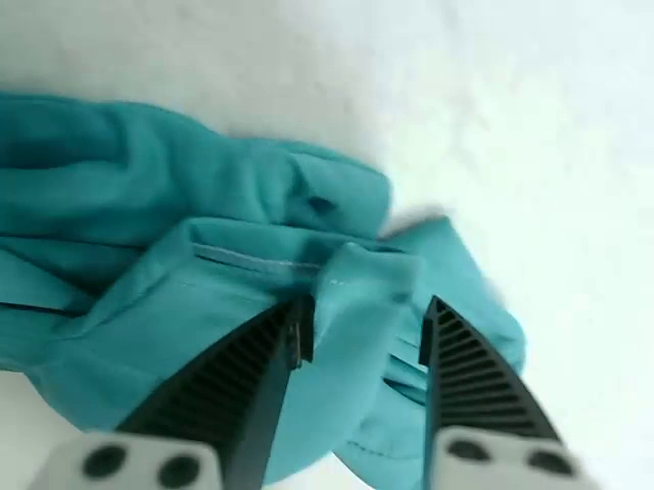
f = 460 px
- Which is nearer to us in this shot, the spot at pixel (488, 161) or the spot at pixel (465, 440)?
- the spot at pixel (465, 440)
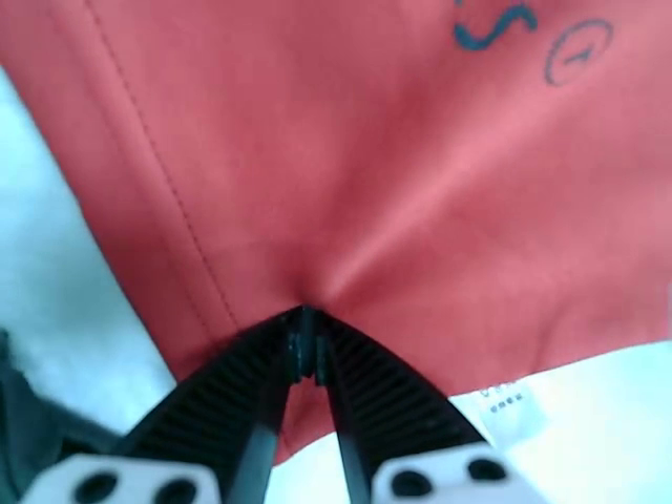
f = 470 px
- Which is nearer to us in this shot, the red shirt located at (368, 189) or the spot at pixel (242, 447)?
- the spot at pixel (242, 447)
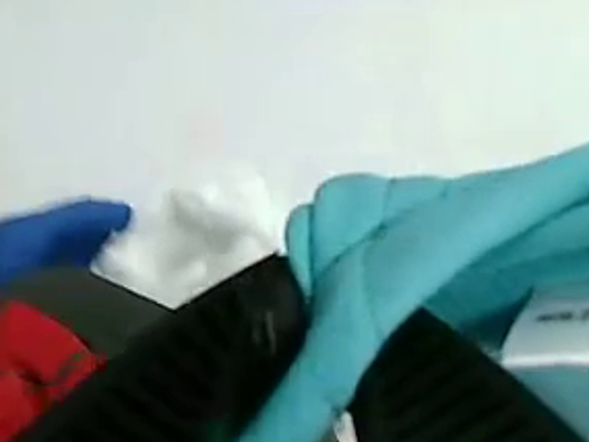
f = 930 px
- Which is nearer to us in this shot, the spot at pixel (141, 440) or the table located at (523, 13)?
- the spot at pixel (141, 440)
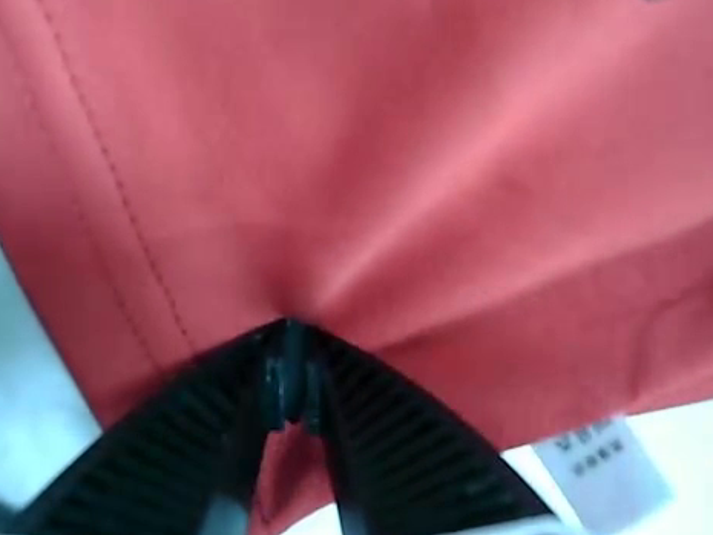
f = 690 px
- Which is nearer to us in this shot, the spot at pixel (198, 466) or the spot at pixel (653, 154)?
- the spot at pixel (198, 466)
